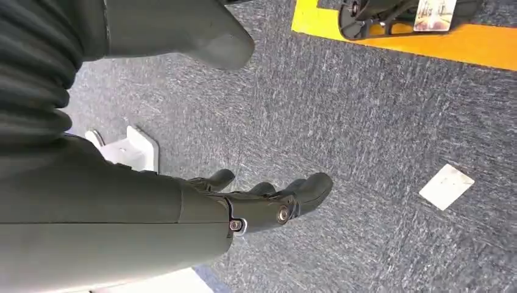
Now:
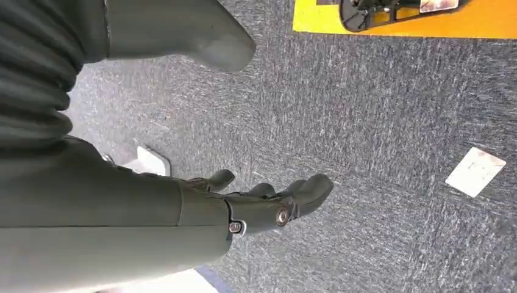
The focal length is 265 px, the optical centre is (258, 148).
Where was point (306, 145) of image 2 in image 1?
[294, 144]
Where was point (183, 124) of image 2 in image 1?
[175, 109]
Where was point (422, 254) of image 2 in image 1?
[390, 257]
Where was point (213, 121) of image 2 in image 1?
[205, 109]
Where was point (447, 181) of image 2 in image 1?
[420, 192]
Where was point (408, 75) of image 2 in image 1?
[397, 89]
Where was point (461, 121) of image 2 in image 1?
[440, 139]
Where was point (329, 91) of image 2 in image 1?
[321, 95]
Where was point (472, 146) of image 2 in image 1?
[447, 163]
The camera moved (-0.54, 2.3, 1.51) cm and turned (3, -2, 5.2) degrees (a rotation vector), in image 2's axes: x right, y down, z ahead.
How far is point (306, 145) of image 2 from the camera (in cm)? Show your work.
Same point in image 1: (294, 144)
Lens distortion: small
Corrected for the turn = (294, 144) rotated by (-3, 2, -5.2) degrees = (304, 154)
Shift in y = 154 - 145 = 9 px, too small to triangulate
Depth by eye ~ 67.2 cm
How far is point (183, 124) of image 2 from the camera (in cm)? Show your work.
Same point in image 1: (175, 109)
Lens distortion: small
Corrected for the turn = (175, 109) rotated by (-3, 2, -5.2) degrees = (183, 131)
Shift in y = 131 - 124 = 7 px, too small to triangulate
Depth by eye ~ 100.3 cm
